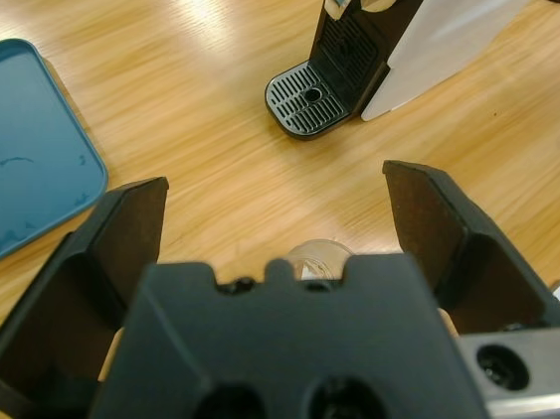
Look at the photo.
the drip tray span across: 8.5 cm
farther object (the drip tray | the white coffee machine): the drip tray
